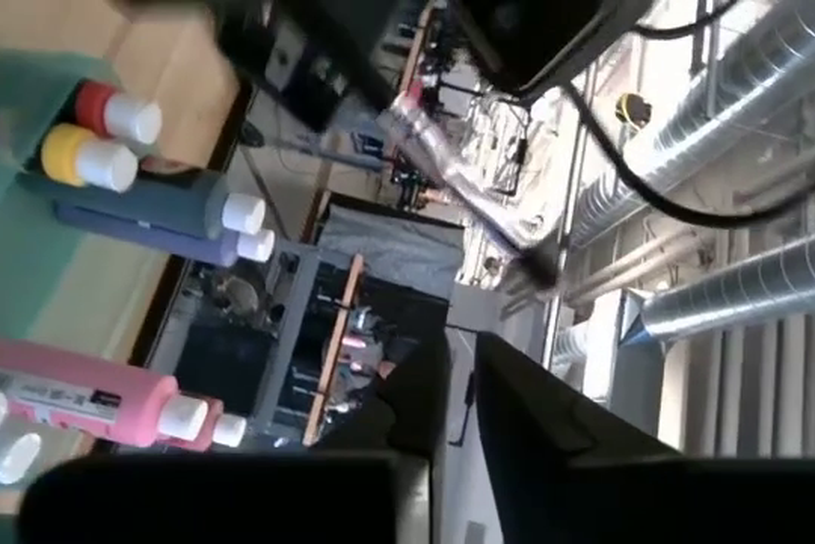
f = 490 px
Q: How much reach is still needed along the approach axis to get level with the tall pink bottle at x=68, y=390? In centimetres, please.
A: 17.0 centimetres
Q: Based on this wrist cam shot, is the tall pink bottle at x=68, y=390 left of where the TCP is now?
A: yes
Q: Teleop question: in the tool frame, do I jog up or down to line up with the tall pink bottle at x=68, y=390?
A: down
